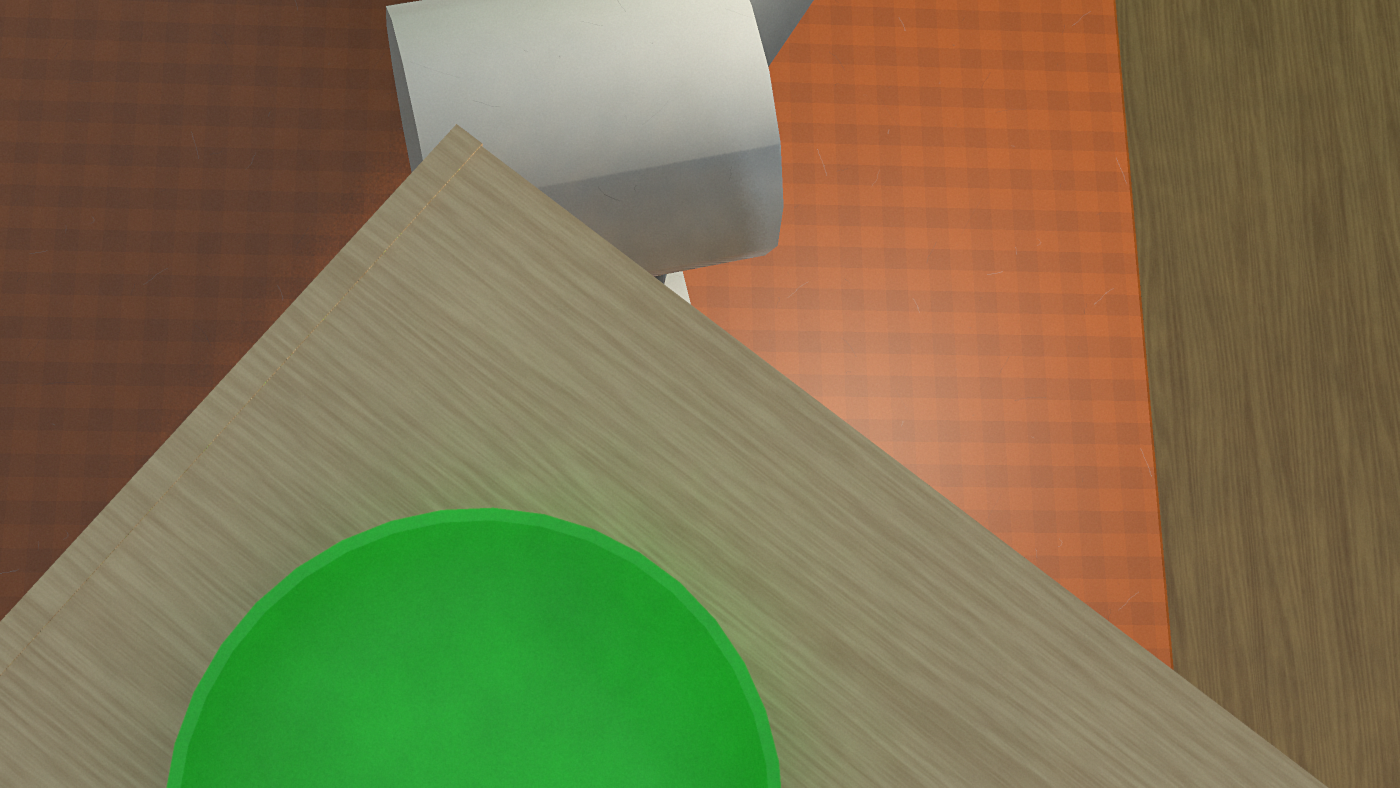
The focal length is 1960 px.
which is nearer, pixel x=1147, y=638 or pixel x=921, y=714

Pixel x=921, y=714.

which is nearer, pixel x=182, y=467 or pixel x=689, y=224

Pixel x=182, y=467.

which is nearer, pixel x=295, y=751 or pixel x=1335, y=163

Pixel x=295, y=751.

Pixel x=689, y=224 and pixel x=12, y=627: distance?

0.267m.

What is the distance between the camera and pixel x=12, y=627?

0.457m.

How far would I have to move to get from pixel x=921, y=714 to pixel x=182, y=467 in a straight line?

0.188m.

